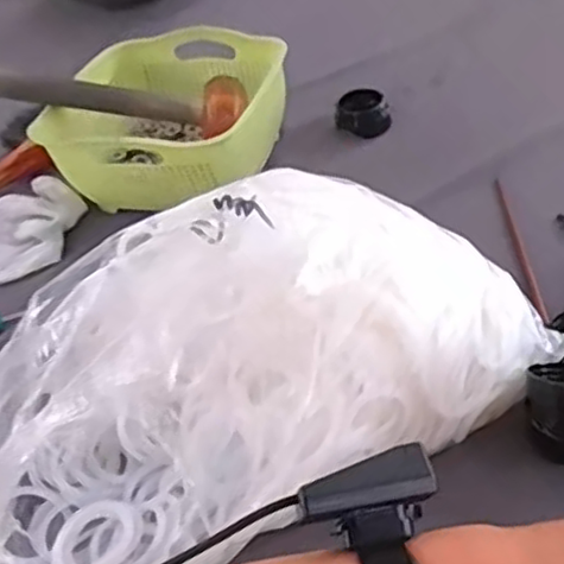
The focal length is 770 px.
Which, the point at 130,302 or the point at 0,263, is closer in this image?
the point at 130,302

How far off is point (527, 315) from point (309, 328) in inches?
6.90

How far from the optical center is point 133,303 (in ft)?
1.618

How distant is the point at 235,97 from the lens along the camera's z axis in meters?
0.901

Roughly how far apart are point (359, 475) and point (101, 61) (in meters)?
0.748

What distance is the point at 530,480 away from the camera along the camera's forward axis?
0.530 meters

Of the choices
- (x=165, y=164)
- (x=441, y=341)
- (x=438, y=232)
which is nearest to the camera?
(x=441, y=341)

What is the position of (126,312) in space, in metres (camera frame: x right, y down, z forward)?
(-0.092, 0.020, 0.495)

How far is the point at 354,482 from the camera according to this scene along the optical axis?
38.5 cm

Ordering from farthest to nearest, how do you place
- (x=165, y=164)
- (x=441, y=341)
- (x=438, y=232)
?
(x=165, y=164)
(x=438, y=232)
(x=441, y=341)

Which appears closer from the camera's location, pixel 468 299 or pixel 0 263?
pixel 468 299

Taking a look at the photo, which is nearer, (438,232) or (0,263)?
(438,232)

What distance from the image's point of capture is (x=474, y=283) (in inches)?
20.02

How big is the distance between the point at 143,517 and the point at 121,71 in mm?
605

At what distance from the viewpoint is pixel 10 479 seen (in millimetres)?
471

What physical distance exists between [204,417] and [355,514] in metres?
0.206

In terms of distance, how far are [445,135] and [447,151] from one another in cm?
3.8

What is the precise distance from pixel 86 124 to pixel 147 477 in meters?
0.467

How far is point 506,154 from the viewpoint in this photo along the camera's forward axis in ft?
2.672

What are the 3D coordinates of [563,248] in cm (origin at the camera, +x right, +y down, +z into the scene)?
(26.8, -3.2, 70.4)

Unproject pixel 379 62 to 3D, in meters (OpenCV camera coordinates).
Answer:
(0.135, -0.295, 1.045)

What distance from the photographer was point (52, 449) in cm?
60.4

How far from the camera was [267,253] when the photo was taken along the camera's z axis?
1.538 feet
